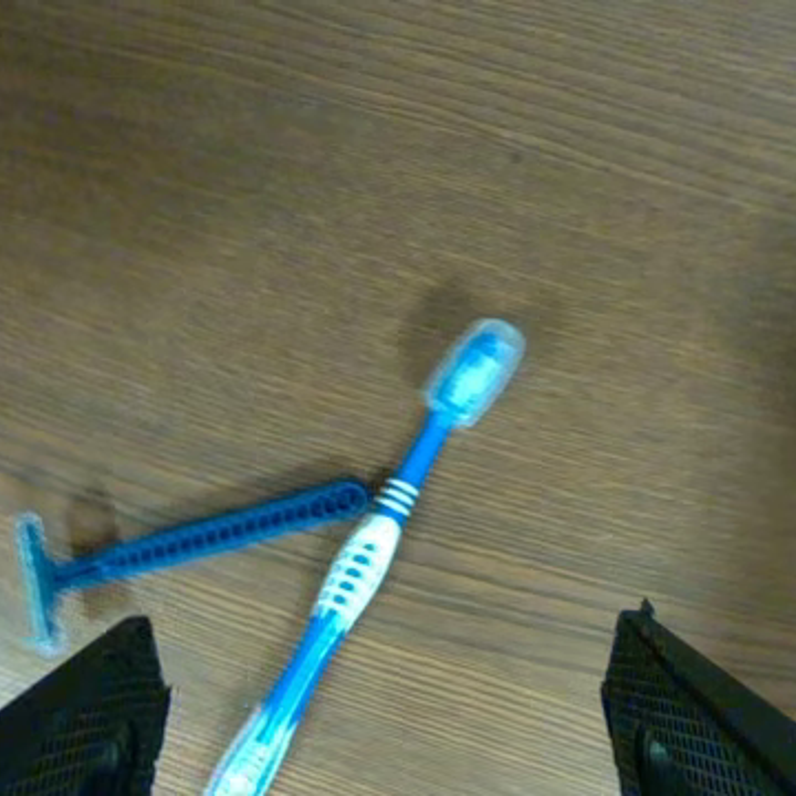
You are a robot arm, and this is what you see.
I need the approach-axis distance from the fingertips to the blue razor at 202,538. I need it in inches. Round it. 5
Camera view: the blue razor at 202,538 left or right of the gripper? left
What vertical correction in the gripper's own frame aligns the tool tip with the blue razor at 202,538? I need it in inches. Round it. down: 3
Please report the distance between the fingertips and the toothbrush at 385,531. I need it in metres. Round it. 0.13
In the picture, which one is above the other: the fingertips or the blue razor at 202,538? the blue razor at 202,538
